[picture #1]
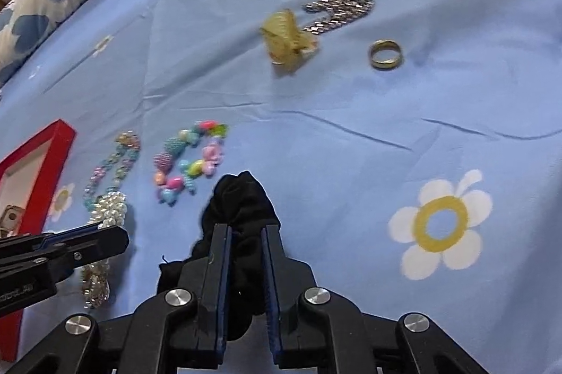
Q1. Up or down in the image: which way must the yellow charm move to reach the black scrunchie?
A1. down

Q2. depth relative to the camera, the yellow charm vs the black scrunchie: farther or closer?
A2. farther

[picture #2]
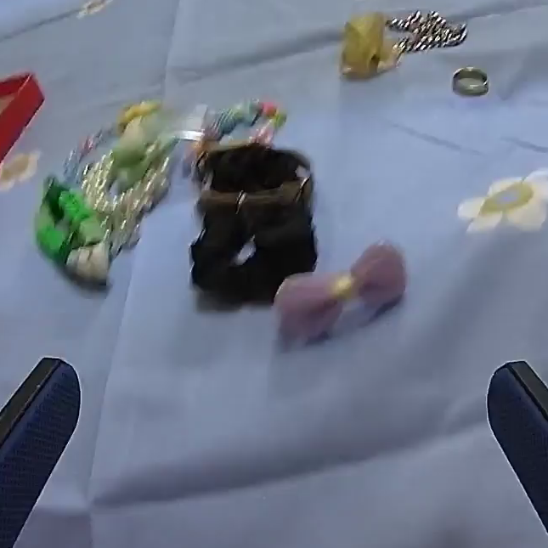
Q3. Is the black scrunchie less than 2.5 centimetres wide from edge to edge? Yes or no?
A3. no

